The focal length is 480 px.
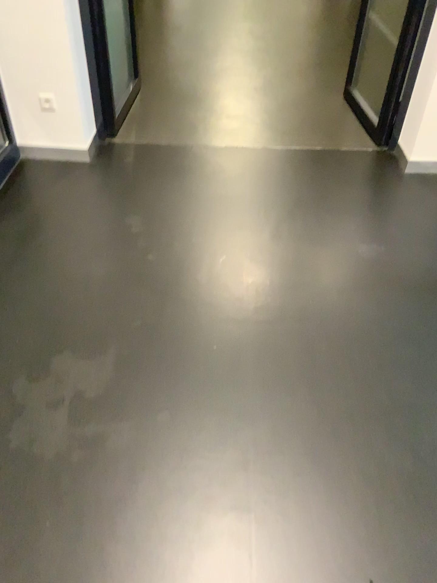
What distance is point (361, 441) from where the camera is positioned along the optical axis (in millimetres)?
1573

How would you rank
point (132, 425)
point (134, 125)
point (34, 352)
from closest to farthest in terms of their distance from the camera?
point (132, 425), point (34, 352), point (134, 125)

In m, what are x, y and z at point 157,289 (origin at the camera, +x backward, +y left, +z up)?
(-2.10, 0.27, 0.00)

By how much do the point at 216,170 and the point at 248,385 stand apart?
160 centimetres

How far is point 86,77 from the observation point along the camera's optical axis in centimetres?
273

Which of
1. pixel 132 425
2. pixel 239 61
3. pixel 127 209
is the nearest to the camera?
pixel 132 425

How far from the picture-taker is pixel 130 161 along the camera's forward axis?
2.99 meters

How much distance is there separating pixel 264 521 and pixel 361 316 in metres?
0.96

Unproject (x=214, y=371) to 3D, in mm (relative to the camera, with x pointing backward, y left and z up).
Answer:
(-1773, 20, -298)

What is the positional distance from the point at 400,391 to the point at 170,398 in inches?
32.2

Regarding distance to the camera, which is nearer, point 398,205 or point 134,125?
point 398,205

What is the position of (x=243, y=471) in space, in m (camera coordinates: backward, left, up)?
(-1.48, -0.07, -0.56)

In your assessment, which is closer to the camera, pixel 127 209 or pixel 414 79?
pixel 127 209

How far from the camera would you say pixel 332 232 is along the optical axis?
8.03 ft

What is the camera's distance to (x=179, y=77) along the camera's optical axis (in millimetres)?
4070

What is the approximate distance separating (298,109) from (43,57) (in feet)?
6.23

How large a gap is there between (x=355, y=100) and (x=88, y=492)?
11.4 feet

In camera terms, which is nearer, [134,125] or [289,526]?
[289,526]

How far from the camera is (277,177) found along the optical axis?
9.41ft

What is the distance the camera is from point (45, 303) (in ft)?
6.58

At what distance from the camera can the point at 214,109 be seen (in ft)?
11.9

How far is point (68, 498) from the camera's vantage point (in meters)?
1.40

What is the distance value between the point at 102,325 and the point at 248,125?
2.13 m
